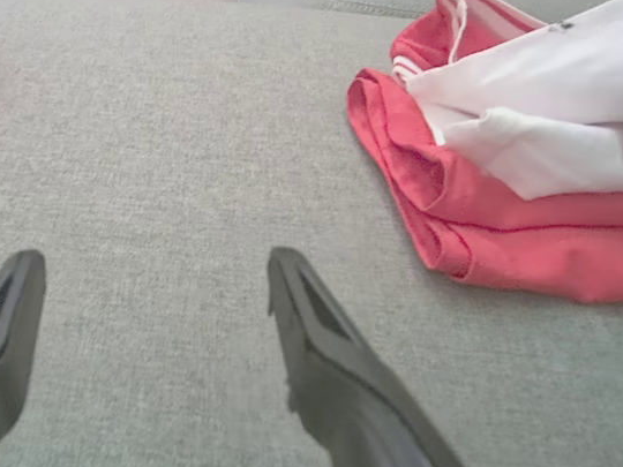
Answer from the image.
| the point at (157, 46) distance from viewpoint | 30.9 centimetres. |
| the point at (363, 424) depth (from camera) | 7.6 centimetres. |
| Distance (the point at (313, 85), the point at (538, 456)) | 19.5 centimetres. |
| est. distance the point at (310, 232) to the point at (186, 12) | 23.6 centimetres. |
